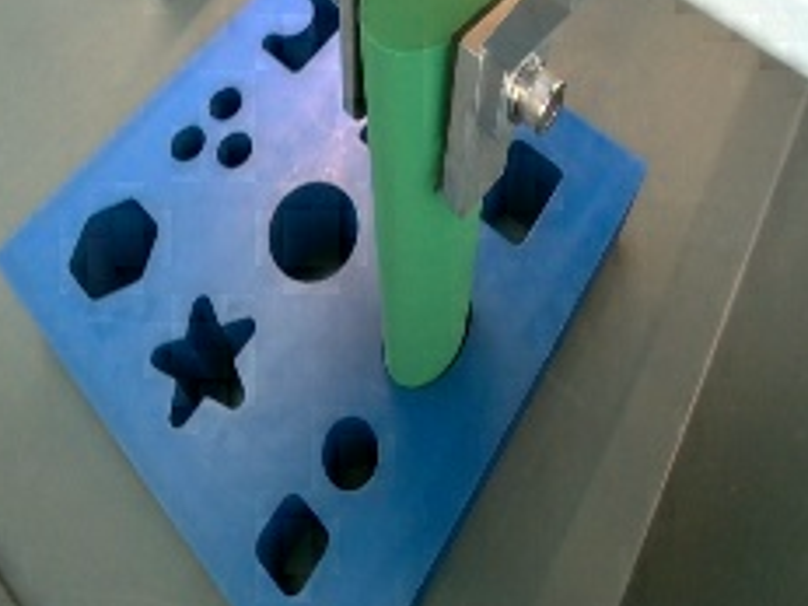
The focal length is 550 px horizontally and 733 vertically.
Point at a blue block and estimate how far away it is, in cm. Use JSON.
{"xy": [323, 565], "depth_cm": 19.8}
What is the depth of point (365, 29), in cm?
12.0
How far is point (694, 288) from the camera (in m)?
0.29
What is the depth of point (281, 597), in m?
0.19
